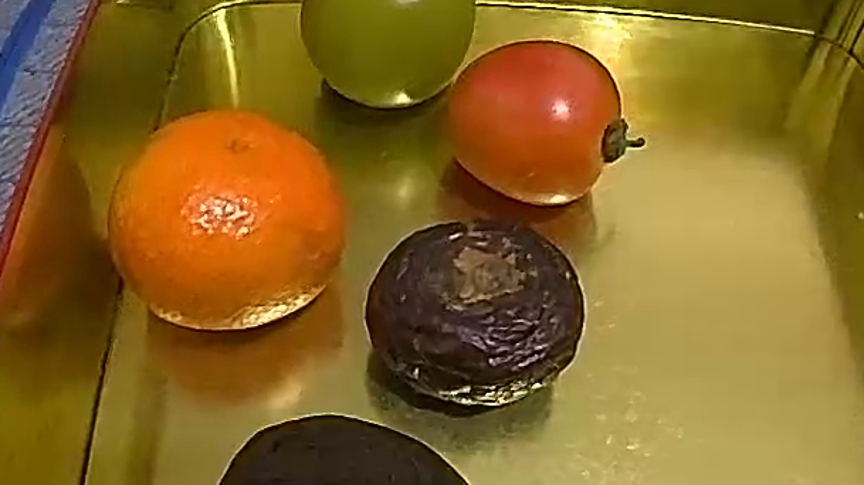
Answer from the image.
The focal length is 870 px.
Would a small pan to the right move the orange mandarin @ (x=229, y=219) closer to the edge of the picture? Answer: yes
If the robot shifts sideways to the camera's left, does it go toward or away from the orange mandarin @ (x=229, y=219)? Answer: toward
